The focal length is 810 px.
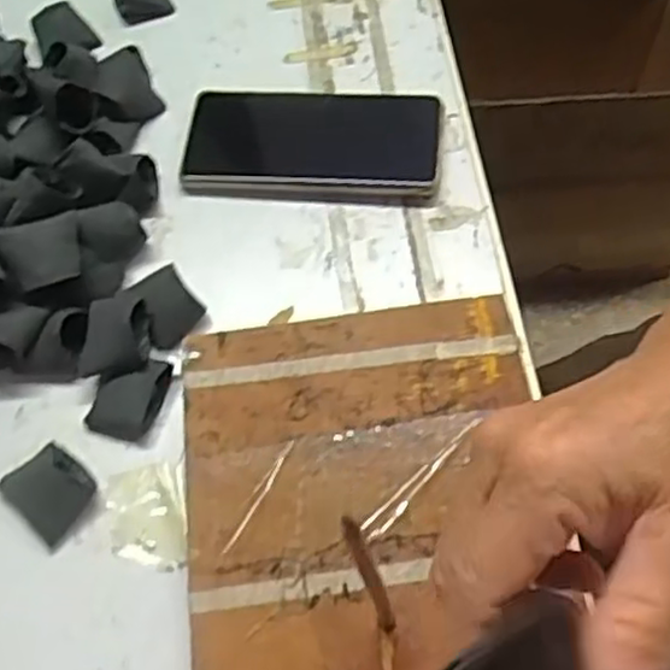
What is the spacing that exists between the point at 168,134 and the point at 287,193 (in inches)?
3.87

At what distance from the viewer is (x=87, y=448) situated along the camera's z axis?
43.6 centimetres

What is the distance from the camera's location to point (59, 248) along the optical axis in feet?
1.456

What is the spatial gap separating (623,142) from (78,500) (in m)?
0.787

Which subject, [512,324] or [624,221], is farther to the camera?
[624,221]

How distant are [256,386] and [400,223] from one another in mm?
136

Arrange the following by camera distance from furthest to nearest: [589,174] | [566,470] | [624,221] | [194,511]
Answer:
1. [624,221]
2. [589,174]
3. [194,511]
4. [566,470]

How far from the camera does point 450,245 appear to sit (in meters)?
0.482

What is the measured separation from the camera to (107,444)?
1.435 feet

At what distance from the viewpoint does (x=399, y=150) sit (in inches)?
19.42

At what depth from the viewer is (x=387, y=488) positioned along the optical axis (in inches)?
16.04

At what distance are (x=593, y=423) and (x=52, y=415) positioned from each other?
0.318 metres

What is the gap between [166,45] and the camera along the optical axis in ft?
1.825

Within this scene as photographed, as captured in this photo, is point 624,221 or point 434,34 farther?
point 624,221

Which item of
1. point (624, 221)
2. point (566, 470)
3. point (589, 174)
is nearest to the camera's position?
point (566, 470)

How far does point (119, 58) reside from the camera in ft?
1.715

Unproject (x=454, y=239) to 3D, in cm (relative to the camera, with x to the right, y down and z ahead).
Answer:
(7.2, -5.8, 48.4)

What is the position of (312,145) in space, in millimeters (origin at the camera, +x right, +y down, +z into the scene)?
(-14, -121, 506)

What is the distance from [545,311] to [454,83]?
81.2 cm

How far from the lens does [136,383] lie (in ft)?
1.441

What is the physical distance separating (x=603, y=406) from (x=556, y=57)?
1.228 metres

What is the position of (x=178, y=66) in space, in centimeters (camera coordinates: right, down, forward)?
(-10.9, -18.6, 54.5)

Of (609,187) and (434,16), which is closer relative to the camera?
(434,16)
